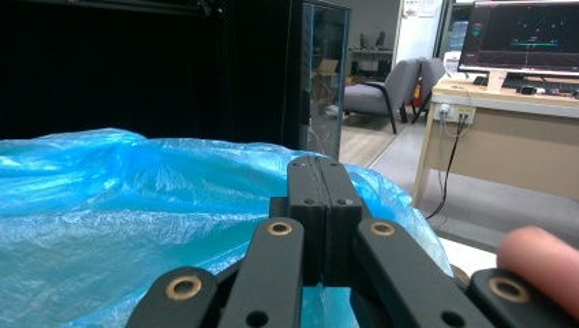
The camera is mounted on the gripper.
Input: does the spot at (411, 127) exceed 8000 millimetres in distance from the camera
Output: Nope.
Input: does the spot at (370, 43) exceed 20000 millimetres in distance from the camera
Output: Nope.
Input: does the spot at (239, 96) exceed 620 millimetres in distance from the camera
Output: Yep.
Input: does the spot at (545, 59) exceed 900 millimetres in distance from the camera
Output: Yep.
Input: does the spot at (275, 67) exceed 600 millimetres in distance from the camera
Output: Yep.
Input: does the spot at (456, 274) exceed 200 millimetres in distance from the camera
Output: Yep.
